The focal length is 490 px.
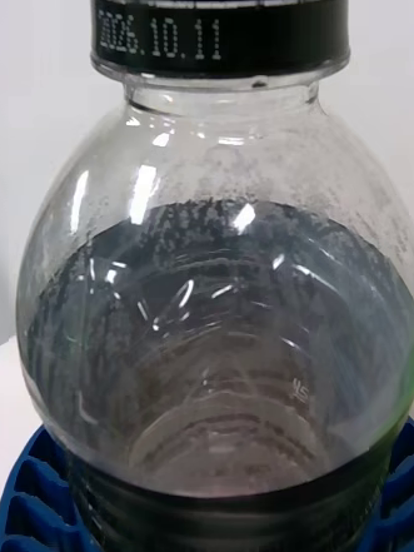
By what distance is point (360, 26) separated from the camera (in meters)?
0.362

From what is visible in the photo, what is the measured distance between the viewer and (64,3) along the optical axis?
1.923ft

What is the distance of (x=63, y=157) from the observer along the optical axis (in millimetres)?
729

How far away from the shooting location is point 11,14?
0.665m

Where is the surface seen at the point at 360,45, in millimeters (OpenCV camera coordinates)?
(120, -180, 368)

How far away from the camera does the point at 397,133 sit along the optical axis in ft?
1.243

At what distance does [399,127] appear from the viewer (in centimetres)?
37.6

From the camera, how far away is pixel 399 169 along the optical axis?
39.1 cm

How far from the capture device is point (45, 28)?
0.632 meters

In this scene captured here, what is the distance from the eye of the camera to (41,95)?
702 mm
